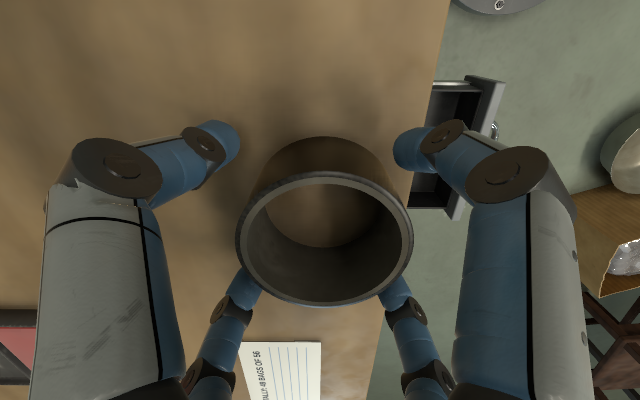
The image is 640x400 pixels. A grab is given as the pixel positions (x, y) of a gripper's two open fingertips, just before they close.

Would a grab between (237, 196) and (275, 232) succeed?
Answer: No

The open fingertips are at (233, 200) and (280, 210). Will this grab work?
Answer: Yes

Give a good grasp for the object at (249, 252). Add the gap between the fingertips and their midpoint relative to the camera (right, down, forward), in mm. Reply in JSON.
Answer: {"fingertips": [[230, 215], [284, 214]], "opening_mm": 31, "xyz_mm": [-35, 9, 149]}

